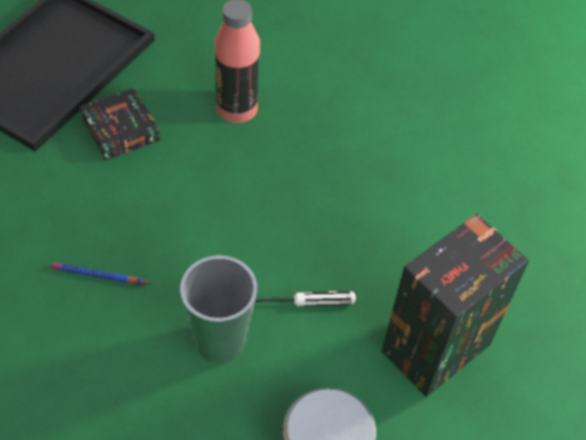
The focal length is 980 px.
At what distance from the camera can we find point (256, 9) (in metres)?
1.244

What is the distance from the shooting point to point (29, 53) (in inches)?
46.29

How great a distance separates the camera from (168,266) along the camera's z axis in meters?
1.018

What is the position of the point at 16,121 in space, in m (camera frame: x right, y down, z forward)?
(-0.311, -0.111, 1.114)

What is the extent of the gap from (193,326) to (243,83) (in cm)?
30.8

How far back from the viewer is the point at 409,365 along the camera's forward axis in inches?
36.93

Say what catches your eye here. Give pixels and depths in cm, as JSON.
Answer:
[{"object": "can", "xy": [329, 436], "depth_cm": 88.2}, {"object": "screwdriver", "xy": [317, 299], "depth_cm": 98.9}, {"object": "box", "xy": [120, 124], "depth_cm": 109.7}, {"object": "tray", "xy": [45, 66], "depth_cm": 116.5}]

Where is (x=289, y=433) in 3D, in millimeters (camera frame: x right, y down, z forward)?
(-3, 192, 882)

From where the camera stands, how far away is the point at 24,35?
119.2 centimetres

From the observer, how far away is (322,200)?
3.533 ft

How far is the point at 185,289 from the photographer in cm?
89.3

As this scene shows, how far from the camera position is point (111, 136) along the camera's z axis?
3.565ft

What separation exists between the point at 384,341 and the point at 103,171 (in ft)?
1.206

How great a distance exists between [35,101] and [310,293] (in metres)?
0.402

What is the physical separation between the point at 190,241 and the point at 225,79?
18.6cm
